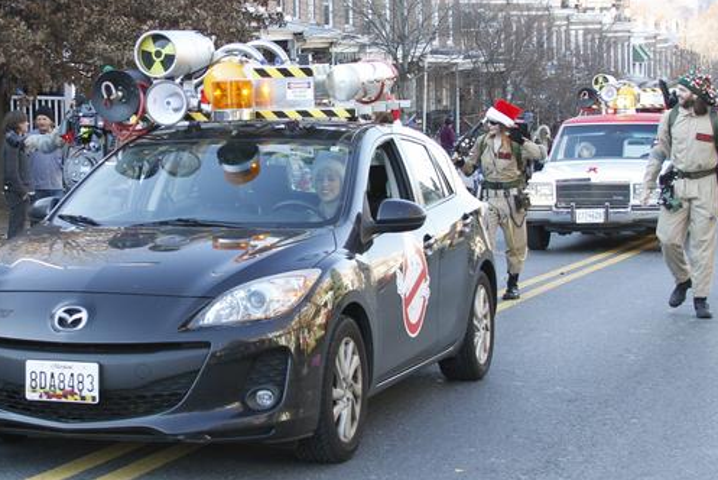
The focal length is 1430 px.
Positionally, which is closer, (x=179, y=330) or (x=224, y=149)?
(x=179, y=330)

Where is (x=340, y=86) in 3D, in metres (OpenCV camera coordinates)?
(-0.12, -0.99, 9.19)

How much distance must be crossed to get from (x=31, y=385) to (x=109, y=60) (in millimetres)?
14750

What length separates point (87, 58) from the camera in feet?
66.7

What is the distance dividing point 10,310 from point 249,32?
16.7 metres

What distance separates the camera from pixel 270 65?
9006 mm

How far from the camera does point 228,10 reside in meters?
22.0

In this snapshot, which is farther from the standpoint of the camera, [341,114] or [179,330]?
[341,114]

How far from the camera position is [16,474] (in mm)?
6285

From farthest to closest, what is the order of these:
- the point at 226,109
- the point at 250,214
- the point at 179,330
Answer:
the point at 226,109 > the point at 250,214 > the point at 179,330

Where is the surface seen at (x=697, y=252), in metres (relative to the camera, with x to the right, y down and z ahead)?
(2.76, 0.09, 11.95)

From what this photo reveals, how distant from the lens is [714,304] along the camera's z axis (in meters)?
12.8

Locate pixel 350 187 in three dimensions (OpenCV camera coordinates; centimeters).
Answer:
(-4, -27, 721)

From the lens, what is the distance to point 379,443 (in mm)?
7160

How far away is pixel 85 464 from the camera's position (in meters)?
6.45

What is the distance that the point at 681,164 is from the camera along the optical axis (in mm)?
12027

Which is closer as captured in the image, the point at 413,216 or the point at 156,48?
the point at 413,216

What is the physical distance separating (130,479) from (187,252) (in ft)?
3.39

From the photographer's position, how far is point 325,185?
726 centimetres

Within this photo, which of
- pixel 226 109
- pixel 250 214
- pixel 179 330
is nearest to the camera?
pixel 179 330

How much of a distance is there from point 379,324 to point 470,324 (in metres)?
1.79

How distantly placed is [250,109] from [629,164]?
1038cm

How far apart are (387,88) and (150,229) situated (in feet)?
11.0
